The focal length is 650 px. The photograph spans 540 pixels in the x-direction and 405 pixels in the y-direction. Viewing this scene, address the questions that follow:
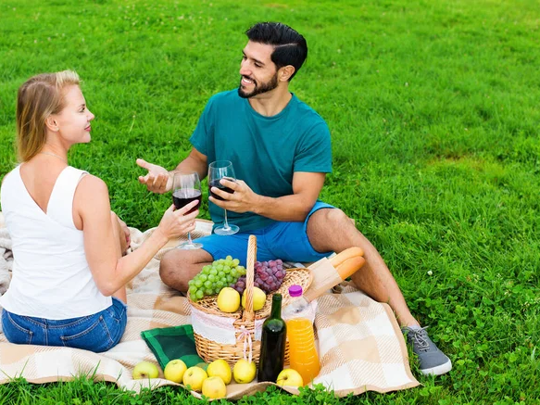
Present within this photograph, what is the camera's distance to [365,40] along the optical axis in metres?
10.1

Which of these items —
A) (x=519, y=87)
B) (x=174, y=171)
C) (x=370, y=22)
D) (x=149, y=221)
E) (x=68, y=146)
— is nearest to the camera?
(x=68, y=146)

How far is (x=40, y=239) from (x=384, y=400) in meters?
2.08

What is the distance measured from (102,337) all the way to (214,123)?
1.77 metres

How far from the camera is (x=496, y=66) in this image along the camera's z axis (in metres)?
9.02

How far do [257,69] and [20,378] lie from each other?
248 cm

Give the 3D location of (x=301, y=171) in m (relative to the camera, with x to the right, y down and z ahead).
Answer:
(0.22, -0.22, 4.55)

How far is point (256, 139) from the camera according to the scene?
4.65 metres

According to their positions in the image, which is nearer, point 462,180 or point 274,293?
point 274,293

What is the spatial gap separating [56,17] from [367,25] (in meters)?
5.27

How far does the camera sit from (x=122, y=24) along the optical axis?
10523 mm

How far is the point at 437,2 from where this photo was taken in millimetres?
12230

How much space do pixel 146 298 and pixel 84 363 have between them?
99 cm

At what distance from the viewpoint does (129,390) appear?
3484 millimetres

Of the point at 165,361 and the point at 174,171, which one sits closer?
the point at 165,361

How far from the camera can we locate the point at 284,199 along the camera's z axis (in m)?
4.43

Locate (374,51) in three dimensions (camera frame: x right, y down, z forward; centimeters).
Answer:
(156, -224, 960)

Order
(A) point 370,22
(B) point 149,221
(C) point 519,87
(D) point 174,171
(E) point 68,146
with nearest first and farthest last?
(E) point 68,146
(D) point 174,171
(B) point 149,221
(C) point 519,87
(A) point 370,22

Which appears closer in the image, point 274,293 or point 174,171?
point 274,293

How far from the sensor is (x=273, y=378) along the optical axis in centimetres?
364

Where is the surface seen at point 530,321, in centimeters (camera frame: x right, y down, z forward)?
(166, 76, 412)

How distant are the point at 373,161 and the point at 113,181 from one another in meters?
2.56

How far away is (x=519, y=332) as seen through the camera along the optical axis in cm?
406
